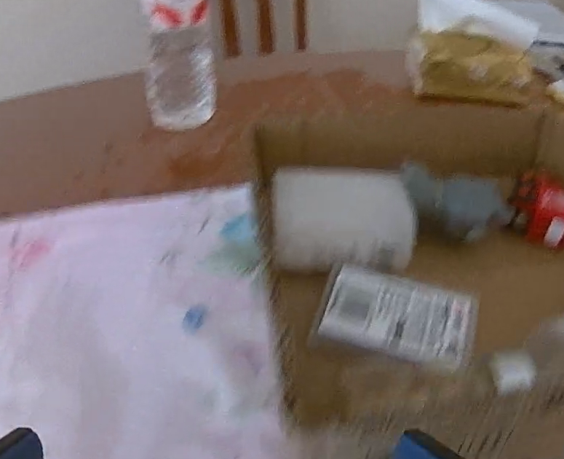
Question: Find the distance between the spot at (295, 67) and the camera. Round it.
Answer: ~63 cm

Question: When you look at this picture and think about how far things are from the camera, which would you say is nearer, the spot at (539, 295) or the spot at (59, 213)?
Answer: The spot at (539, 295)

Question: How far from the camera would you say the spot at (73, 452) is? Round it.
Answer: ~24 cm

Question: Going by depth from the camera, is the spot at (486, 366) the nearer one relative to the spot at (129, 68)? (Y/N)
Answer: Y

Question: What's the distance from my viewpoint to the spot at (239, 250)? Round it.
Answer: ~37 cm

